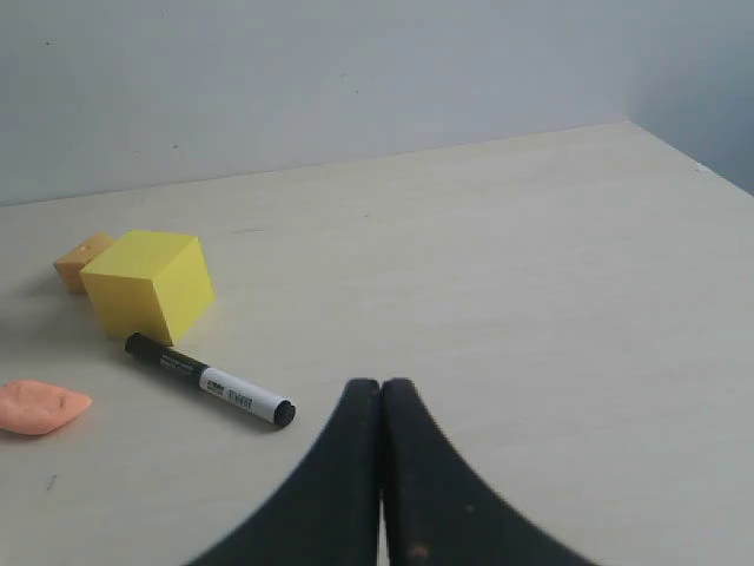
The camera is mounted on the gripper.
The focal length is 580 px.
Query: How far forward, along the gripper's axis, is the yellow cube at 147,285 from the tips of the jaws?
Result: 10.6 in
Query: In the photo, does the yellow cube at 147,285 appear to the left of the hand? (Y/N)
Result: Y
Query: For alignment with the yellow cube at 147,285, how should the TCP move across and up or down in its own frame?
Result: 6.1 in left / 3.2 in down
